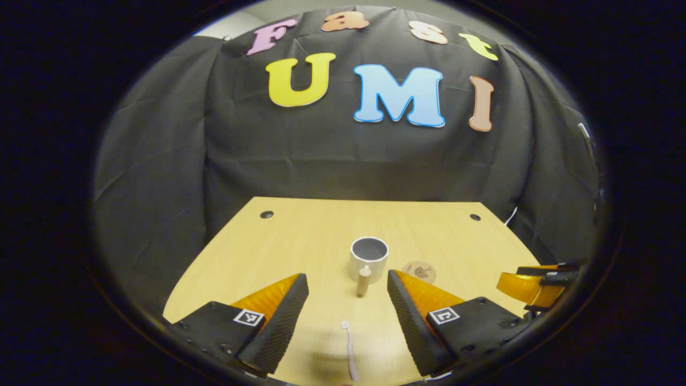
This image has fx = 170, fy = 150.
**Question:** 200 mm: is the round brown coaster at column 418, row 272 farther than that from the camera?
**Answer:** Yes

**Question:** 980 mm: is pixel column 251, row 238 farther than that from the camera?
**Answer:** No

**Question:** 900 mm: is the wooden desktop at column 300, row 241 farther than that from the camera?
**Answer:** No

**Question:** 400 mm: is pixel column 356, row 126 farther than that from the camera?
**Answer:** Yes

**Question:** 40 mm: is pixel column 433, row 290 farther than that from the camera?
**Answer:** Yes

